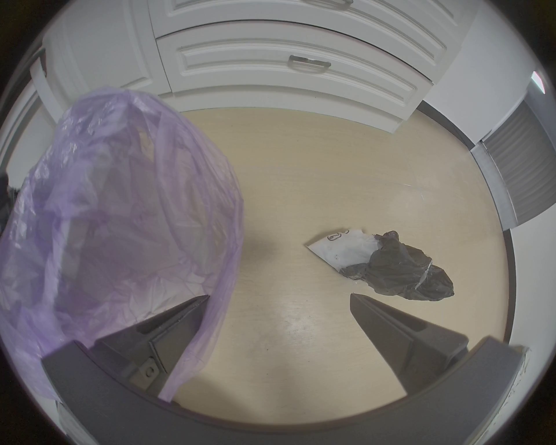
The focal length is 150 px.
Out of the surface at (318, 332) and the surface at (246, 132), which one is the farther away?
Of the surface at (318, 332) and the surface at (246, 132), the one sitting further away is the surface at (246, 132).
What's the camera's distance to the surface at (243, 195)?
From the lens, the surface at (243, 195) is about 30.5 cm away.
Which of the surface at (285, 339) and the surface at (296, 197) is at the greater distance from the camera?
For the surface at (285, 339) versus the surface at (296, 197), the deeper object is the surface at (296, 197).
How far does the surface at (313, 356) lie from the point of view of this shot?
The camera is separated from the surface at (313, 356) by 21.3 cm.
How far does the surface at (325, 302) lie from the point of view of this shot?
The surface at (325, 302) sits 25.0 cm from the camera.
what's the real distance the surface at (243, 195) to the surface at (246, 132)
Measured in 3D, the distance from the surface at (243, 195) to the surface at (246, 132) is 20.3 cm.
